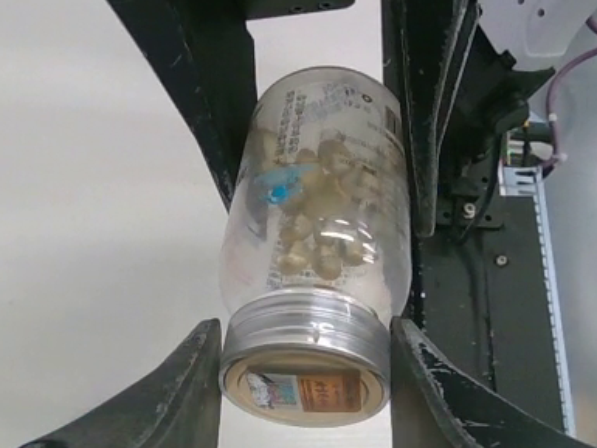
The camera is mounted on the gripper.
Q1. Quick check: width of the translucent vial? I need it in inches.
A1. About 1.9 inches

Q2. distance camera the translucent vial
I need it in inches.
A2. About 5.6 inches

